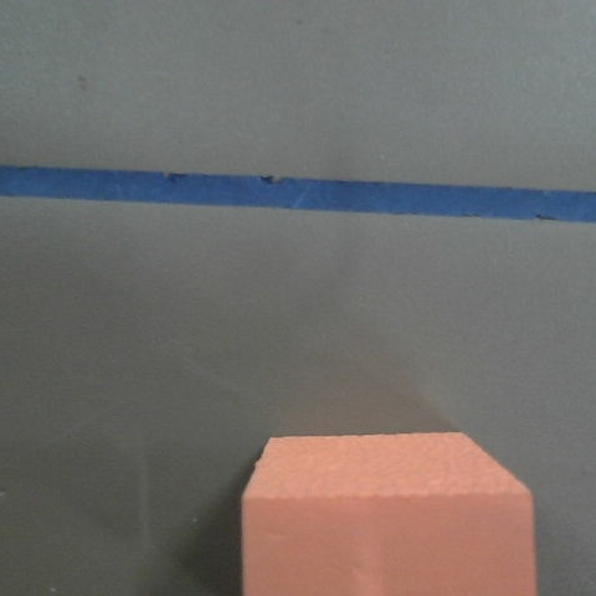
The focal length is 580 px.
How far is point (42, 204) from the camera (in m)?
0.182
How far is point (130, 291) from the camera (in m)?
0.181
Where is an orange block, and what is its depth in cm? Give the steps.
Location: (388, 517)
Endpoints: (241, 514), (533, 514)
Apparent size = 533 - 241 = 292 px
True size ≈ 5.9 cm
Depth = focal length · true size / apparent size = 580 · 5.9 / 292 = 11.7 cm
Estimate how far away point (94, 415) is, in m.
0.179
